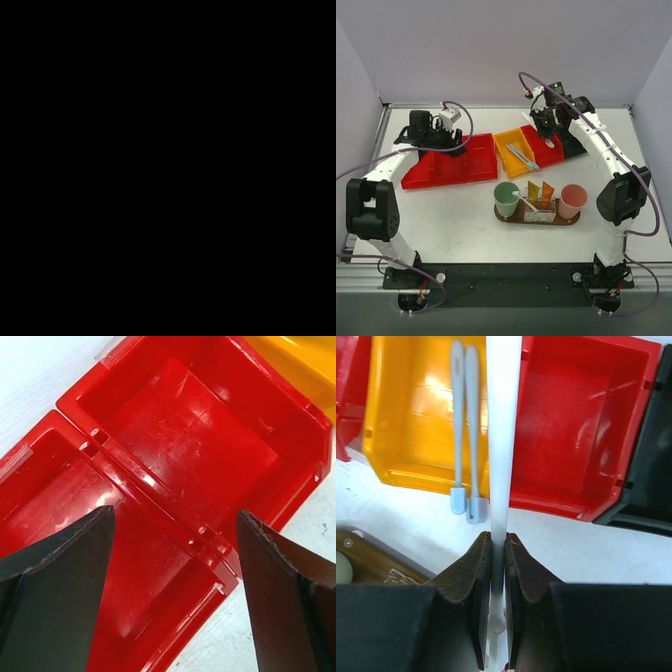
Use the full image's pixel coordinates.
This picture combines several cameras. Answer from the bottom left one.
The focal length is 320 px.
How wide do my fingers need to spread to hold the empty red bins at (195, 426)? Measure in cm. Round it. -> 12cm
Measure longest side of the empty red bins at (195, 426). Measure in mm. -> 175mm
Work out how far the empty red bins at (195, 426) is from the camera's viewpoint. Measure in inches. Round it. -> 11in
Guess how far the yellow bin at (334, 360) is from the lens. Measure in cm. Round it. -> 31cm
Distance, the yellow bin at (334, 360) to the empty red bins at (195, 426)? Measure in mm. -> 155mm
